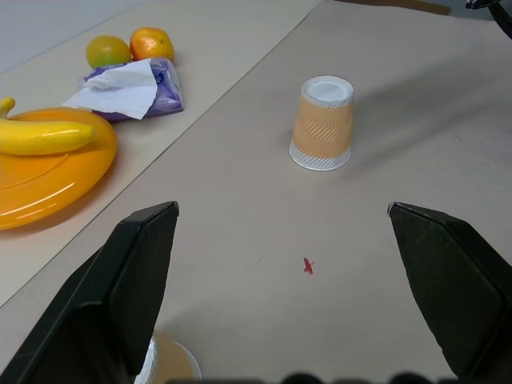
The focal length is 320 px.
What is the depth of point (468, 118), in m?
0.398
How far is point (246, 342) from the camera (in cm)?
23.9
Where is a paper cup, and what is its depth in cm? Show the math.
Pixel: (322, 132)
Opposite edges: (316, 169), (335, 77)
Apparent size = √((335 - 316)² + (169 - 77)²) = 94 px
Real size ≈ 9.9 cm
Depth = focal length · real size / apparent size = 320 · 9.9 / 94 = 33.7 cm
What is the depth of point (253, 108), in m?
0.436
